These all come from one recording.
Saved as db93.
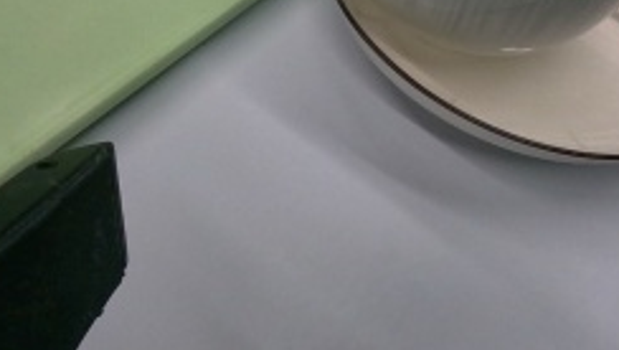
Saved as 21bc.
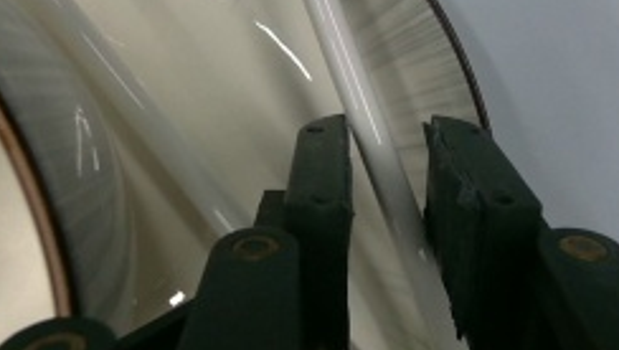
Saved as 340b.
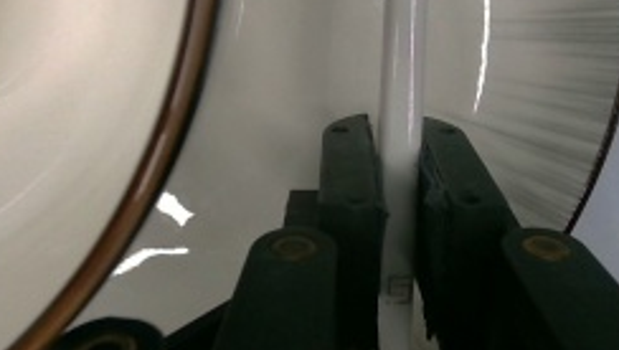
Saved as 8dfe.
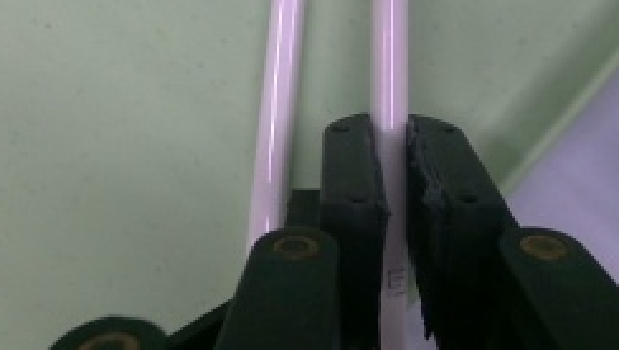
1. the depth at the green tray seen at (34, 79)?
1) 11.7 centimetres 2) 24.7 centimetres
1
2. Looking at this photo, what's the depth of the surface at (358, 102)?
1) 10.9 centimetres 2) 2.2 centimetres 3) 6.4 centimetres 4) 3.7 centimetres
1
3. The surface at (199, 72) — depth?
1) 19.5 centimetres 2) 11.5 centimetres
2
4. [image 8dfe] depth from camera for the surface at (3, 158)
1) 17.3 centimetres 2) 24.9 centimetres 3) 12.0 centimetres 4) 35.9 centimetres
3
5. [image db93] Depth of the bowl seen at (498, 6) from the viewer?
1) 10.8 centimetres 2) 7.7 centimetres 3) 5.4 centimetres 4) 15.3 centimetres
4
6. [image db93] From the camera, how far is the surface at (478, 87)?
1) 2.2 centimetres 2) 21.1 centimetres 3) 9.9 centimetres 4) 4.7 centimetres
2
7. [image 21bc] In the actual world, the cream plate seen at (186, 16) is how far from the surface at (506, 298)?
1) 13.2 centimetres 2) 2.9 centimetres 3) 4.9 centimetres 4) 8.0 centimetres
4
